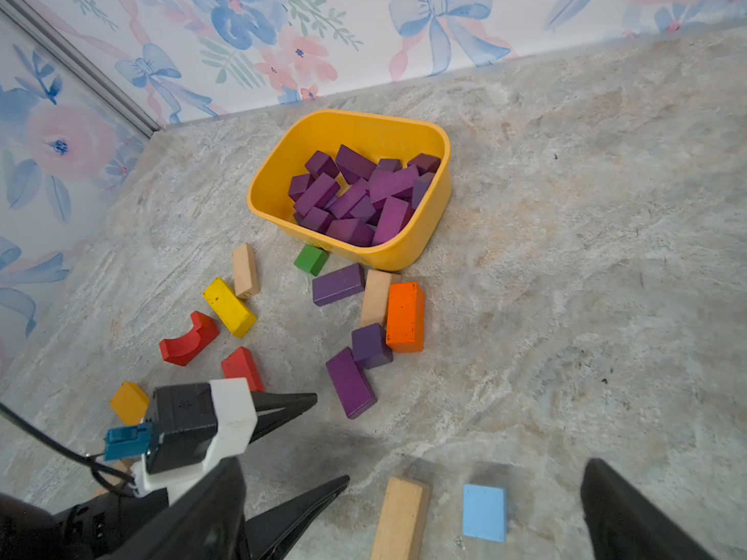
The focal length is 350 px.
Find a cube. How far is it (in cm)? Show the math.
Location: (370, 344)
Edges: (364, 327), (377, 367)
Span in the image = √((377 - 364)² + (367 - 327)²) = 42 px
True span ≈ 4.1 cm
Depth = focal length × true span / span in the image = 350 × 4.1 / 42 = 34.2 cm
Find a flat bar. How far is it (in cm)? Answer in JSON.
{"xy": [352, 382], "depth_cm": 35.9}
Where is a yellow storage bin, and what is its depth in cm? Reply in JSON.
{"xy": [408, 251], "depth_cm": 37.5}
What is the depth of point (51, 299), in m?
0.68
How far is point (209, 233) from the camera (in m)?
0.56
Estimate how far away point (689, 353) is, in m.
0.29
